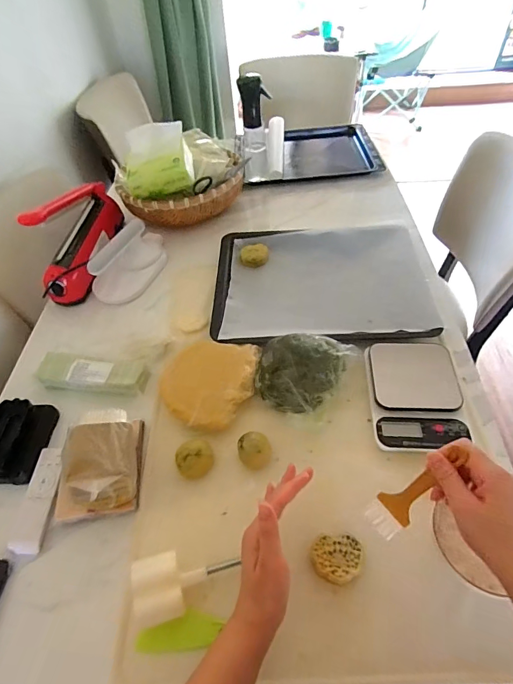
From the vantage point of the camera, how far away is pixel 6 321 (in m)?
0.81

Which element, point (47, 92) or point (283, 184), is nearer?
point (283, 184)

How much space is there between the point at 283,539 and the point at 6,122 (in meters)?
1.63

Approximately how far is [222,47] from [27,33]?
72.5 cm

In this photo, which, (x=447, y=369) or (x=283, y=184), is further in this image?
(x=283, y=184)

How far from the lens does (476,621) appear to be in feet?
1.37

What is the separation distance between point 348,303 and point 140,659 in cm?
59.6

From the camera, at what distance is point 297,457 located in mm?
554

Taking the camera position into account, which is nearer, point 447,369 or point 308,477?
point 308,477

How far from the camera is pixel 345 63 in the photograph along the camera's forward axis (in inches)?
58.45

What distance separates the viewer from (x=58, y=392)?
0.64m

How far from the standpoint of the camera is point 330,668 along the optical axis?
40.2cm

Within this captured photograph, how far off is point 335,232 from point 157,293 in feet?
1.32

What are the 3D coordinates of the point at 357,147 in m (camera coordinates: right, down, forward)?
(0.293, -0.566, 1.129)

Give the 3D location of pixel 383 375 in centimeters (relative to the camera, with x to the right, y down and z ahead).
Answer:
(19.2, 5.0, 58.7)

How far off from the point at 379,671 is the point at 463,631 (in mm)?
101

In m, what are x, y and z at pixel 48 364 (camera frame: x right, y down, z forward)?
(-0.344, 0.038, 0.643)

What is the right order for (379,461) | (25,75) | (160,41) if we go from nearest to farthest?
(379,461) → (25,75) → (160,41)

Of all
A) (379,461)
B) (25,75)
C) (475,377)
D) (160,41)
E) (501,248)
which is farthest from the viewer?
(160,41)

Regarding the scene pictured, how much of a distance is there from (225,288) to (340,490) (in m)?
0.42

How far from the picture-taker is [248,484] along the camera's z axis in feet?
1.75

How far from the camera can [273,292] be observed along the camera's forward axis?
29.96 inches

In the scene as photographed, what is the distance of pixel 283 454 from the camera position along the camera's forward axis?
55.9cm
